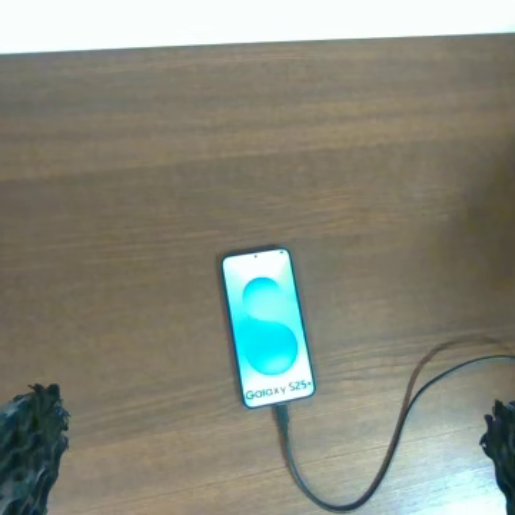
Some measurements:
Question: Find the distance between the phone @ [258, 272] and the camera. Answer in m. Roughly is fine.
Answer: 0.50 m, roughly.

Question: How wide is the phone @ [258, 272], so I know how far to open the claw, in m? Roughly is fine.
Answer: 0.08 m wide.

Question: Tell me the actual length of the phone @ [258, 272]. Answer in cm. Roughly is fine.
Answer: 16 cm or so.

